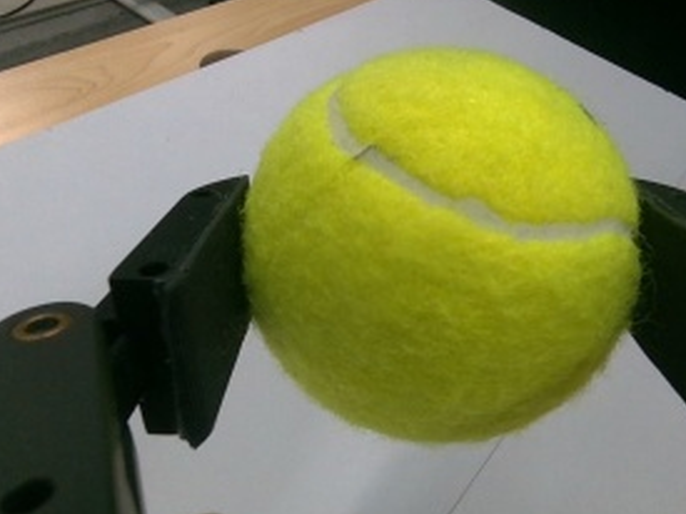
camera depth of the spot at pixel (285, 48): 0.422 m
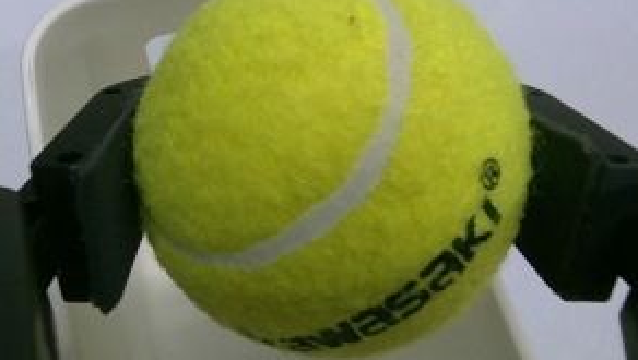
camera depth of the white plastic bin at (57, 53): 0.125 m
